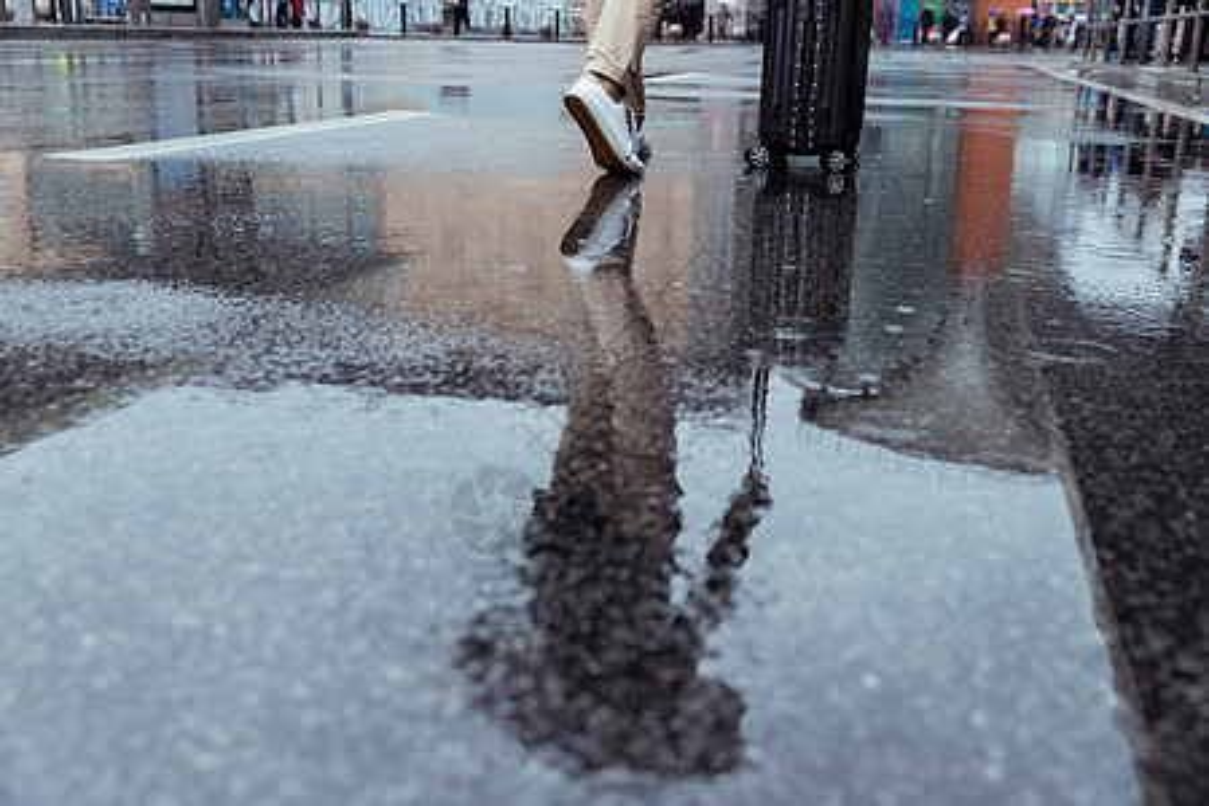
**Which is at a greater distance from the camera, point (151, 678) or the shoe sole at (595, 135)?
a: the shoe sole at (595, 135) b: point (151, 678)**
a

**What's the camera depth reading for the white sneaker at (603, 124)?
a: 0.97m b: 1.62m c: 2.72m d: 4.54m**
d

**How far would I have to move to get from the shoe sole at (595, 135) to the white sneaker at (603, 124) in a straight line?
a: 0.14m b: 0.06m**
b

